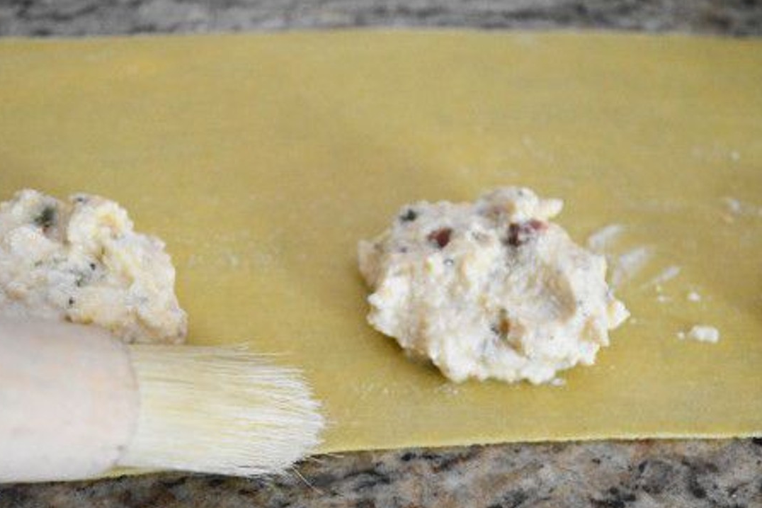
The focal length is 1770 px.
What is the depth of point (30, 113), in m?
0.359
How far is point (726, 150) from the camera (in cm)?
37.2
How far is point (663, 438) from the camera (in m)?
0.308
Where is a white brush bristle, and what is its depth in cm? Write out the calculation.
Pixel: (219, 411)
Edge pixels: (139, 402), (321, 426)
Span in pixels = sqrt((321 - 139)**2 + (426 - 402)**2) = 184 px
Physical span ~ 2.9 cm
Distance from the camera = focal length * physical span / span in pixels = 1770 * 2.9 / 184 = 27.9 cm
